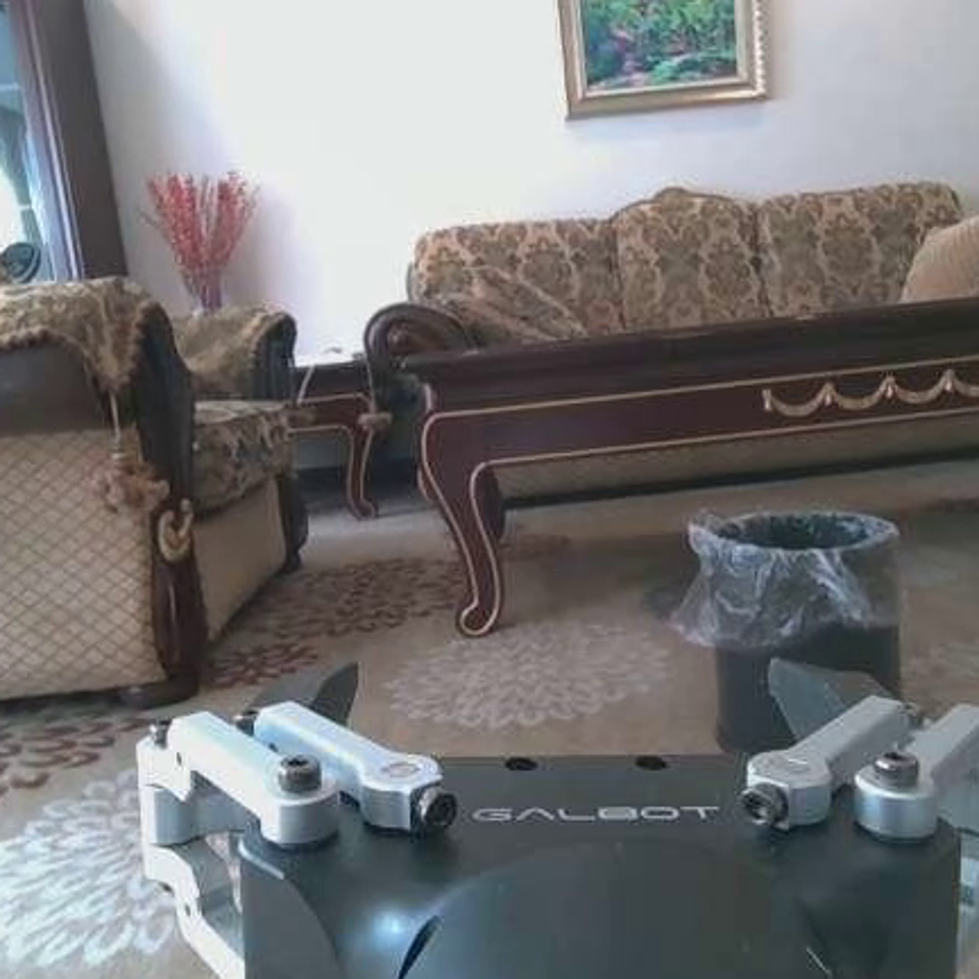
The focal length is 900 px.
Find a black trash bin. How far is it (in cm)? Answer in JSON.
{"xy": [801, 585], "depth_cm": 96.4}
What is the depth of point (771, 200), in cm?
330.7
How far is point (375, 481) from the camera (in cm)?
334.3
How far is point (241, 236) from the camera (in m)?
3.501
